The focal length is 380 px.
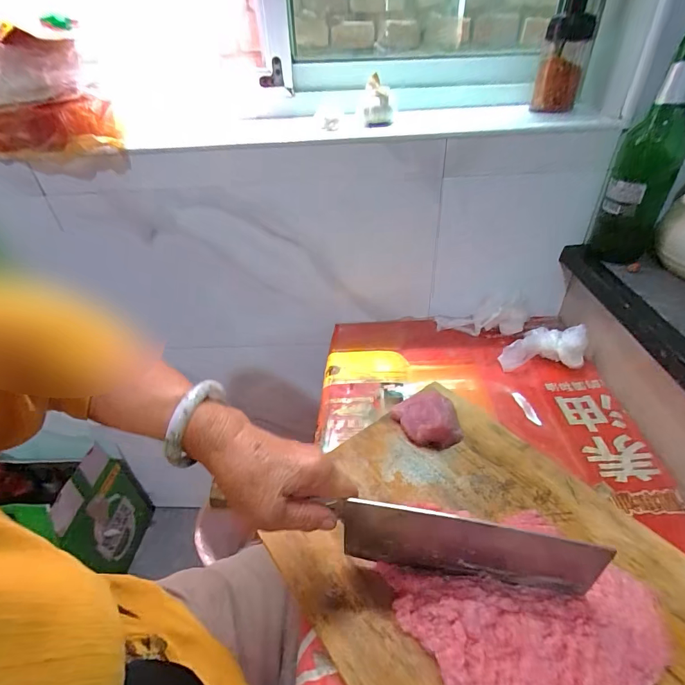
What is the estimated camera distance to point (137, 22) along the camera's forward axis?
0.66 metres

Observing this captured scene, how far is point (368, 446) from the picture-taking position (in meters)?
0.47

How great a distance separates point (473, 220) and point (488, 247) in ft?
0.18

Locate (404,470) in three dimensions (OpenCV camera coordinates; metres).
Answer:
(0.071, 0.146, 0.442)

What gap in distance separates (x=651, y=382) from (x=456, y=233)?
0.34 m

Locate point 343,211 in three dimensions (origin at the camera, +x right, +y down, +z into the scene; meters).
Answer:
(0.002, -0.204, 0.600)

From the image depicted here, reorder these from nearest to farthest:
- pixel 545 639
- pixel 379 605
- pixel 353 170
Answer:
pixel 545 639 → pixel 379 605 → pixel 353 170

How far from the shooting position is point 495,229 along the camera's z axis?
61.0cm

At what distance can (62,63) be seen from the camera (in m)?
0.44

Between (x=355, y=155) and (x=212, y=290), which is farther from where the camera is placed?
(x=212, y=290)

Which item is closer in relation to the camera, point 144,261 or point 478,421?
point 478,421

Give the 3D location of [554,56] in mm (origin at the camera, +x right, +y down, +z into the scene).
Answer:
(274, -370, 498)

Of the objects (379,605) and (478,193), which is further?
(478,193)

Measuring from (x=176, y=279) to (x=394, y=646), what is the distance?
1.979 feet

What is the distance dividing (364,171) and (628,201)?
341 millimetres

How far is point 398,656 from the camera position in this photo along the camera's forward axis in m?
0.31

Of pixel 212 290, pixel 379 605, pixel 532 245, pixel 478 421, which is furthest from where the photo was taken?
pixel 212 290

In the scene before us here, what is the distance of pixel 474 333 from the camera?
65.4cm

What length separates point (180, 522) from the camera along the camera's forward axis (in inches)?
45.54

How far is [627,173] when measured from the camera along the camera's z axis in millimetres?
483

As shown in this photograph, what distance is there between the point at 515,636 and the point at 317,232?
54.6cm

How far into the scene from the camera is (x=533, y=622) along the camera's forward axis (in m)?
0.30

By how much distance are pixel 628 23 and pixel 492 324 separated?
400 mm
